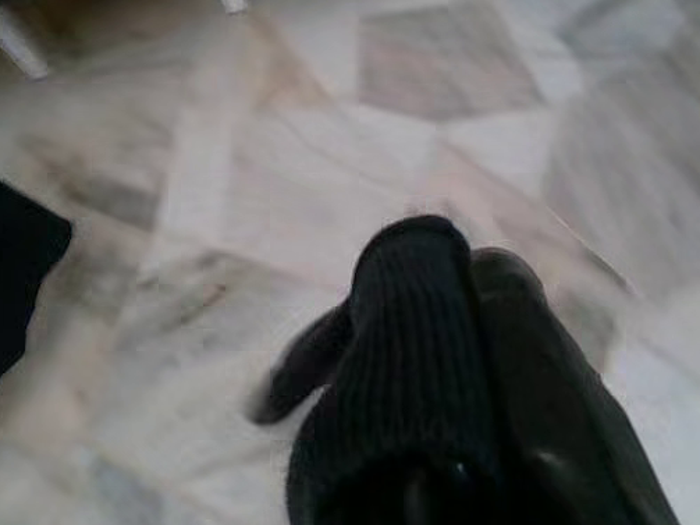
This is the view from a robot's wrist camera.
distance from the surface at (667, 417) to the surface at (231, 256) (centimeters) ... 59.9
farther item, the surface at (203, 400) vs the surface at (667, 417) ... surface at (203, 400)
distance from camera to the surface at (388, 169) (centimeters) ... 83.9
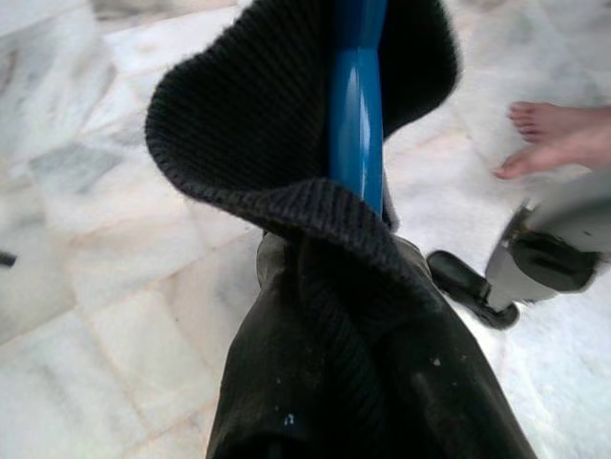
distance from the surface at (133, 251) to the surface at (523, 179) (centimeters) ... 81.0
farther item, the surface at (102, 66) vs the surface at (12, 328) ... surface at (102, 66)
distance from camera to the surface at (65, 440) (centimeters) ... 69.5
